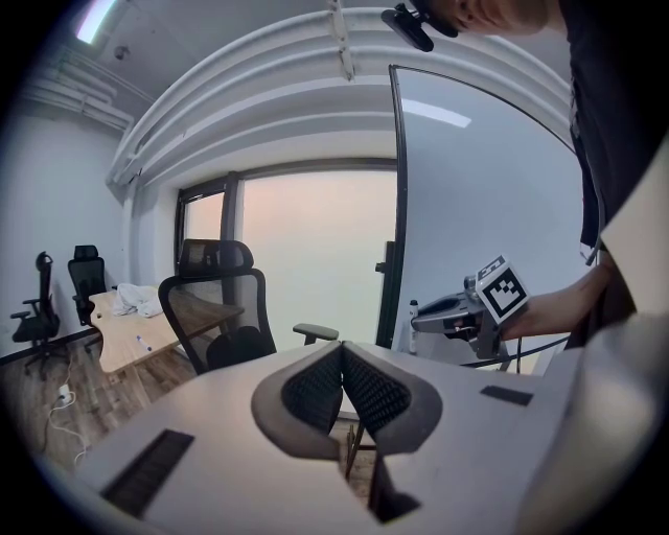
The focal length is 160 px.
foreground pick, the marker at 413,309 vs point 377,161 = marker at 413,309
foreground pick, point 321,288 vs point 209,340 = point 209,340
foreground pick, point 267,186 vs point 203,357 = point 203,357
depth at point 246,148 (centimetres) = 82.7
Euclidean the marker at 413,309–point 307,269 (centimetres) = 95.7
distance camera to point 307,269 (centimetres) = 115.6
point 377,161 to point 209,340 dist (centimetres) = 143.9
